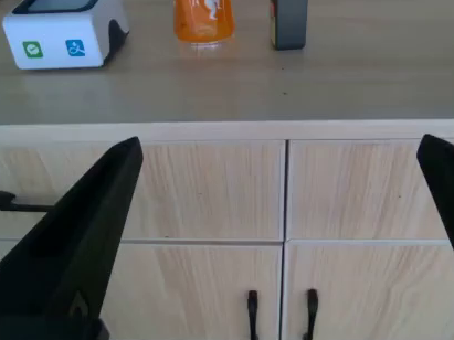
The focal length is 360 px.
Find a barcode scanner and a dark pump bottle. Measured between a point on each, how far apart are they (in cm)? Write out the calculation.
Barcode scanner: pixel (64, 39), depth ≈ 36.7 cm
Dark pump bottle: pixel (289, 8), depth ≈ 38.5 cm
Offset in the image plane ≈ 23.6 cm
Depth offset = 38.5 - 36.7 = 1.8 cm
Distance = √(offset in the image plane² + depth offset²) = √(23.6² + 1.8²) = 23.7 cm
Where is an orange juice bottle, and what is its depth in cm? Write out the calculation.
Pixel: (202, 3)
Edge pixels: (175, 4), (230, 0)
Size in the image = √((230 - 175)² + (4 - 0)²) = 55 px
Actual size ≈ 5.8 cm
Depth = focal length · actual size / size in the image = 360 · 5.8 / 55 = 38.0 cm
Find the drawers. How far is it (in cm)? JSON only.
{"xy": [202, 189], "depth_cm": 35.9}
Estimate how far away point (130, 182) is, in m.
0.108
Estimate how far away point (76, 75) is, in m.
0.383
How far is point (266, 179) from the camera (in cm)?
35.3
